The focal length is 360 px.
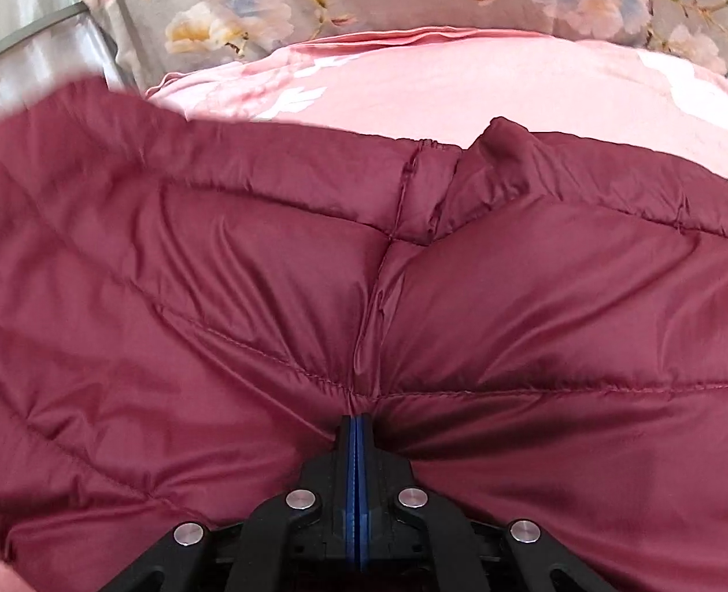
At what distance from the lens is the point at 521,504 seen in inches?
3.06

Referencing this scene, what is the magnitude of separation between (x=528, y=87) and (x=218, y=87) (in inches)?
19.30

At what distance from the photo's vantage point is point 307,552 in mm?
59

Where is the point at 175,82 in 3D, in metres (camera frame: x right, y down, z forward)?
(-0.380, -0.457, 0.571)

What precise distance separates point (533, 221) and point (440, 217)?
0.04 m

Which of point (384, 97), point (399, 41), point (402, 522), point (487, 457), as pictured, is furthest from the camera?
point (399, 41)

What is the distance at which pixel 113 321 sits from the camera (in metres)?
0.12

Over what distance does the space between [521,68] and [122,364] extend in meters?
0.48

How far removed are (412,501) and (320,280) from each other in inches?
3.29

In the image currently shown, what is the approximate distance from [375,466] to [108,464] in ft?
0.33

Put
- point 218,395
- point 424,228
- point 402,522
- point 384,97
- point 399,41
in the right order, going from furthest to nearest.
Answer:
1. point 399,41
2. point 384,97
3. point 424,228
4. point 218,395
5. point 402,522

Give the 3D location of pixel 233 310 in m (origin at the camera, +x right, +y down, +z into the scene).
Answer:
(-0.049, 0.005, 0.128)

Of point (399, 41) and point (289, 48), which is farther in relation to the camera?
point (289, 48)

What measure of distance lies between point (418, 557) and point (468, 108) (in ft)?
1.16

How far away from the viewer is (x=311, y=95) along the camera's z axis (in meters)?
0.47

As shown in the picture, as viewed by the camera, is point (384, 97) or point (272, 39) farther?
point (272, 39)

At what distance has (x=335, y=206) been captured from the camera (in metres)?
0.15

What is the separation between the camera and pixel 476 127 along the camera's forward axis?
276mm

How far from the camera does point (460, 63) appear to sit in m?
0.40

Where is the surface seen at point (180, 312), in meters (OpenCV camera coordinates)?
(-0.072, 0.005, 0.128)

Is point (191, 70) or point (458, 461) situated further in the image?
point (191, 70)

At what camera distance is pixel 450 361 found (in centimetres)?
10.9

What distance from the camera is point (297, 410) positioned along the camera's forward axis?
11.8 centimetres
